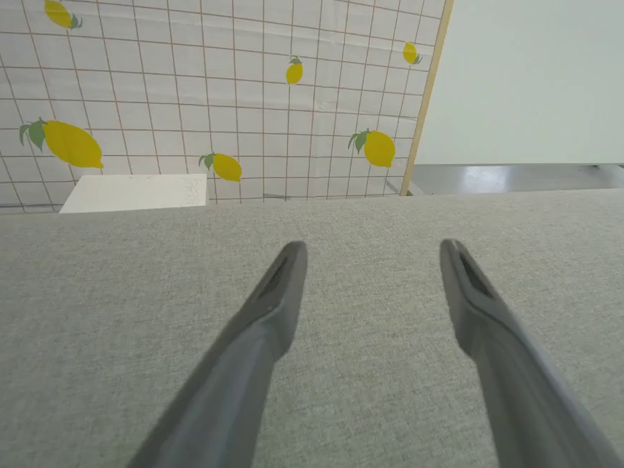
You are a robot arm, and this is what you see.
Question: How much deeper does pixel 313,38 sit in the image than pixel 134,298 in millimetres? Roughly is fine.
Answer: Approx. 453 millimetres.

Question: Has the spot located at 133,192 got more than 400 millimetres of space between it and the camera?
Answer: Yes.

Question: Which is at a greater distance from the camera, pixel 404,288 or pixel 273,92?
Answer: Pixel 273,92.

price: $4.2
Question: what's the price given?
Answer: $4.2

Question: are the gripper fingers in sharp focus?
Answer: no, they look soft and blurry, especially toward the bottom of the photo.

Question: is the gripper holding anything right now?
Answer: no, it's empty

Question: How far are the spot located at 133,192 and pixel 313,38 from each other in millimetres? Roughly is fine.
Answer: Approx. 431 millimetres.

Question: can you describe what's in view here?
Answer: two dark gripper fingers reach in over a plain grey, speckled surface. behind it is a white backdrop with a brown grid and yellow lemons, with a flat white thing at the far edge on the left. a plain pale panel fills the upper right.

